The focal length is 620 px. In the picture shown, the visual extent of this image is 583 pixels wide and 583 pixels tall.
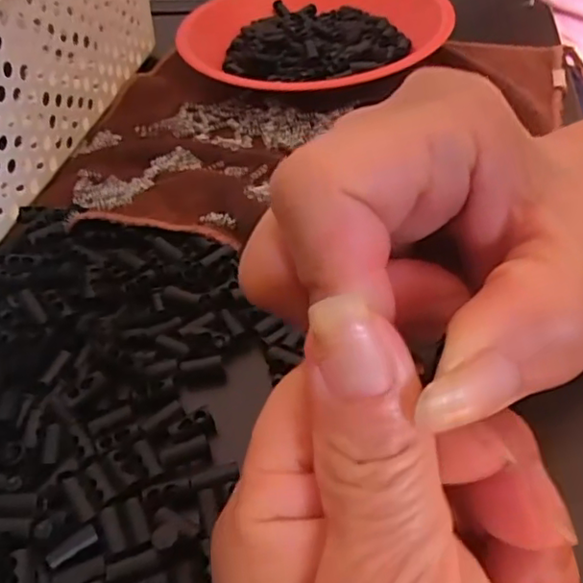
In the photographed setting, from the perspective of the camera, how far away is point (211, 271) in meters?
0.30

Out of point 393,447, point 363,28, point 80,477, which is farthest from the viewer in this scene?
point 363,28

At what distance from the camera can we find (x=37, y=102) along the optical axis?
495mm

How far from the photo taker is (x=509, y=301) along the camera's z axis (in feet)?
0.39

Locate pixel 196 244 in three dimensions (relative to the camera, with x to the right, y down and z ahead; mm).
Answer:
(-48, -24, 316)

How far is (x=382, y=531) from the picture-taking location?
113 millimetres

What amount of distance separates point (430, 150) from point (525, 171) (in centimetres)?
2.7

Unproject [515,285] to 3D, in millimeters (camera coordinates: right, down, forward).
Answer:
(44, -1, 121)

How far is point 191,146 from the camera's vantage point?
15.24 inches

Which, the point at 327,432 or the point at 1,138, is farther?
the point at 1,138

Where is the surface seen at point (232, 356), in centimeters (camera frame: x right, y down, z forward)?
(-2.7, 3.0, 29.2)

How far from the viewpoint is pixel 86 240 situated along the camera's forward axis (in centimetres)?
33.0

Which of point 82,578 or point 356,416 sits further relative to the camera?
point 82,578

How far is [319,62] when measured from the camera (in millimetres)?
413

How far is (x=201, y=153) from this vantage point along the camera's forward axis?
1.255 ft

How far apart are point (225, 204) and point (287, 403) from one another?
20.5cm

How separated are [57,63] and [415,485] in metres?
0.51

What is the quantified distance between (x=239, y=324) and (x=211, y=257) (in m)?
0.04

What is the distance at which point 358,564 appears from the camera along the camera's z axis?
4.47 inches

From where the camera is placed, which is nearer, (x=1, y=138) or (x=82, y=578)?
(x=82, y=578)

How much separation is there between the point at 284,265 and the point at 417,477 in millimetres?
51

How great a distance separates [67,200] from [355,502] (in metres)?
0.31

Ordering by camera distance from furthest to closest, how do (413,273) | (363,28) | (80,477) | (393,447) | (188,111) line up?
(363,28) → (188,111) → (80,477) → (413,273) → (393,447)
